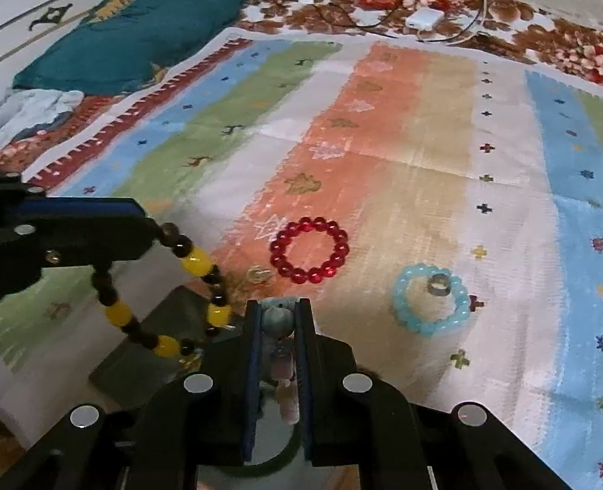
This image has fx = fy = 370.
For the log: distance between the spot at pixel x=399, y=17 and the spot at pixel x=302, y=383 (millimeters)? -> 952 mm.
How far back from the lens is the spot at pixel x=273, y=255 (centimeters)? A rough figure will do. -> 33 cm.
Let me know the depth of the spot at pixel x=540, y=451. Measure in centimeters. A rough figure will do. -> 18 cm.
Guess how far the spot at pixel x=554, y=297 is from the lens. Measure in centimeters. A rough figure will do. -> 26 cm.
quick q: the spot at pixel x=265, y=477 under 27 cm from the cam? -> Yep.
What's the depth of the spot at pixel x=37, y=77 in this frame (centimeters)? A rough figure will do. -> 63 cm.
